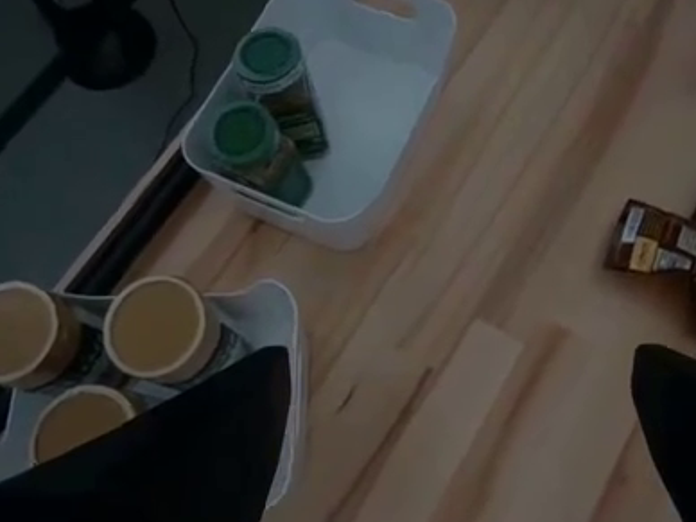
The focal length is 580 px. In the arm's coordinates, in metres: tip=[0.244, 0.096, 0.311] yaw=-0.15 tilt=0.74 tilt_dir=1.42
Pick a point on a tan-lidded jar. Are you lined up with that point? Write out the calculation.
Tan-lidded jar: at (20, 329)
Where the gripper would land if lowered vertically: (433, 474)
Error right in the image ≈ -0.229 m
Error up in the image ≈ 0.070 m
Image right, in the arm's axes = (cos(yaw), sin(yaw)) = (cos(-0.15), sin(-0.15)) = (0.989, -0.149)
Image up, in the arm's axes = (-sin(yaw), cos(yaw)) = (0.149, 0.989)
Move = error right · image right + error up · image up = -0.229 · (0.989, -0.149) + 0.070 · (0.149, 0.989) = (-0.216, 0.103) m
New position = tip + move = (0.244, 0.096) + (-0.216, 0.103) = (0.028, 0.199) m
Distance to move = √((-0.216)² + 0.103²) = 0.239 m
Lined up (within 0.02 m)? 0.239 ≥ 0.02, so no
